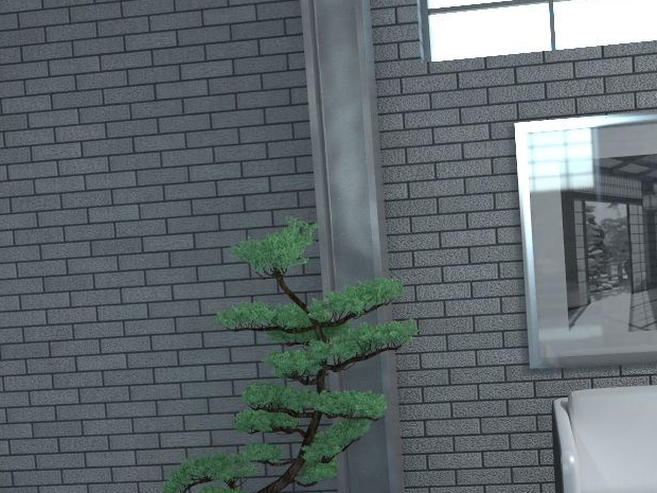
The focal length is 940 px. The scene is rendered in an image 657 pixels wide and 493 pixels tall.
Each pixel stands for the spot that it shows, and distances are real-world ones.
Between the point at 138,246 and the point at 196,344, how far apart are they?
0.49m

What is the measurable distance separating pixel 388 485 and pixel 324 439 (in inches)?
36.5

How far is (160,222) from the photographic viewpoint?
4164 millimetres

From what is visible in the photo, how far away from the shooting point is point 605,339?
3.75m

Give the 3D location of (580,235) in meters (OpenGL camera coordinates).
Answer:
(1.03, 0.04, -3.77)

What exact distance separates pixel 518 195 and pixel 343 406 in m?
1.44

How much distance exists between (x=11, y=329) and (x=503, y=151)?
2312 mm

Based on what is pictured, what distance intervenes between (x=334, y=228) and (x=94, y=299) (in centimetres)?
118

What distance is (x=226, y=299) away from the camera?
4.11 m

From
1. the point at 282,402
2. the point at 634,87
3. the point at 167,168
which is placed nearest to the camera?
the point at 282,402

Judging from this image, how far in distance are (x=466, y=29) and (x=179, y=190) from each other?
55.8 inches

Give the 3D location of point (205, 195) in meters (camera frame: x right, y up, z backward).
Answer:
(-0.53, 0.22, -4.12)

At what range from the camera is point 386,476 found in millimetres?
3746

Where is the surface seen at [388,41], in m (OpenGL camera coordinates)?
(0.25, 0.84, -3.95)

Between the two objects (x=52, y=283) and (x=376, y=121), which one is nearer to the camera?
(x=376, y=121)

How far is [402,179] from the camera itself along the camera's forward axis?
3.94 m

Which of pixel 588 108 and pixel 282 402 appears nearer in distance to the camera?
pixel 282 402

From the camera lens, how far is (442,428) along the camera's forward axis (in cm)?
391

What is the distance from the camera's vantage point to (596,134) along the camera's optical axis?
148 inches

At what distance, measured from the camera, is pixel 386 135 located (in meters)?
3.95

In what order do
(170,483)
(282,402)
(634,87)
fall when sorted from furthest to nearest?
1. (634,87)
2. (170,483)
3. (282,402)

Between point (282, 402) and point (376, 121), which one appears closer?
point (282, 402)

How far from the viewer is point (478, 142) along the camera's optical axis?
3.87 meters
